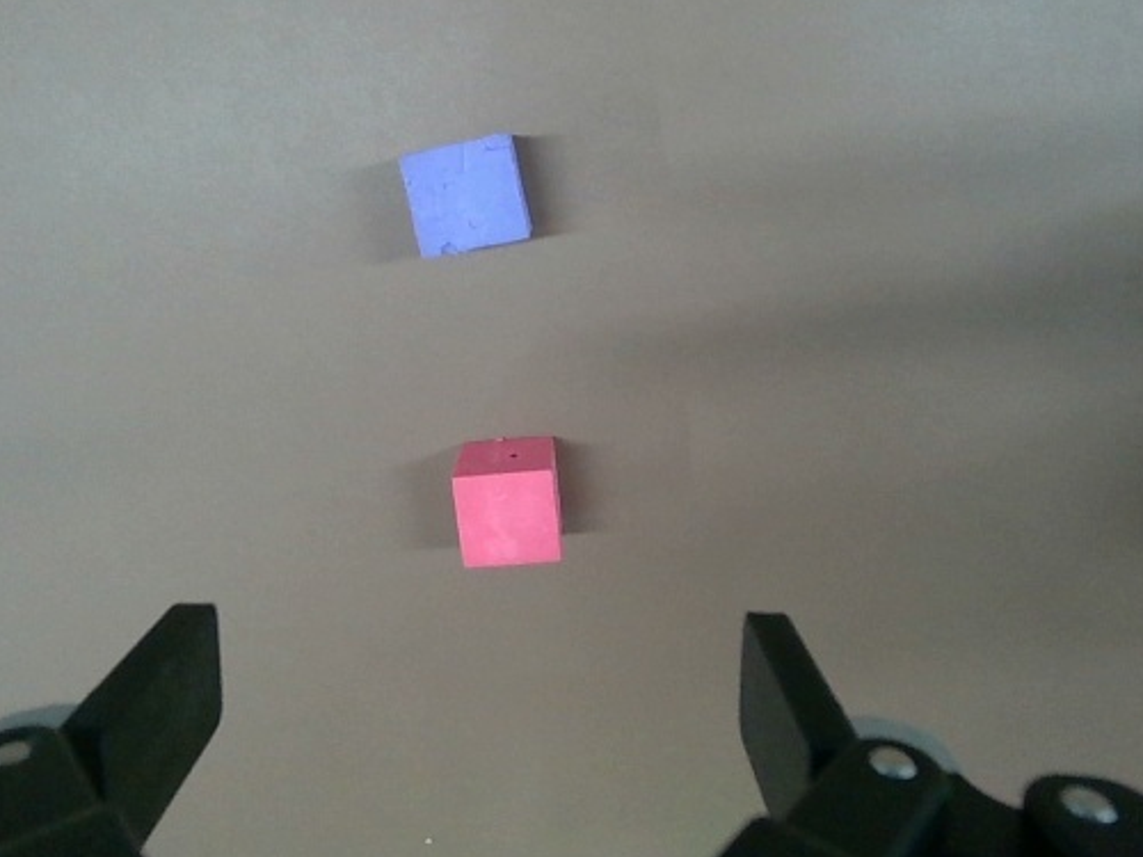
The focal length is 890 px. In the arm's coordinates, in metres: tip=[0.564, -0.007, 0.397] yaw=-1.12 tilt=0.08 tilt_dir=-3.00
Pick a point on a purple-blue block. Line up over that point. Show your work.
Purple-blue block: at (467, 197)
Going straight down, the gripper lands at: (537, 319)
Gap right in the image: about -0.035 m
Gap up in the image: about 0.078 m
Image right, in the arm's axes = (cos(yaw), sin(yaw)) = (cos(-1.12), sin(-1.12)) = (0.436, -0.900)
Image up, in the arm's axes = (-sin(yaw), cos(yaw)) = (0.900, 0.436)
Move = gap right * image right + gap up * image up = -0.035 * (0.436, -0.900) + 0.078 * (0.900, 0.436) = (0.055, 0.066) m
Target = tip + move = (0.564, -0.007) + (0.055, 0.066) = (0.619, 0.059) m
Length of the move = sqrt(0.055^2 + 0.066^2) = 0.086 m
Lined up before moving (within 0.02 m)? 0.086 >= 0.02, so no
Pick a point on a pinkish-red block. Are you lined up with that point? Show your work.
Pinkish-red block: at (508, 499)
Going straight down, the gripper lands at: (537, 319)
Gap right in the image: about -0.017 m
Gap up in the image: about -0.100 m
Image right, in the arm's axes = (cos(yaw), sin(yaw)) = (cos(-1.12), sin(-1.12)) = (0.436, -0.900)
Image up, in the arm's axes = (-sin(yaw), cos(yaw)) = (0.900, 0.436)
Move = gap right * image right + gap up * image up = -0.017 * (0.436, -0.900) + (-0.100) * (0.900, 0.436) = (-0.097, -0.028) m
Target = tip + move = (0.564, -0.007) + (-0.097, -0.028) = (0.467, -0.035) m
Length of the move = sqrt((-0.097)^2 + (-0.028)^2) = 0.101 m
Lined up (within 0.02 m)? 0.101 >= 0.02, so no
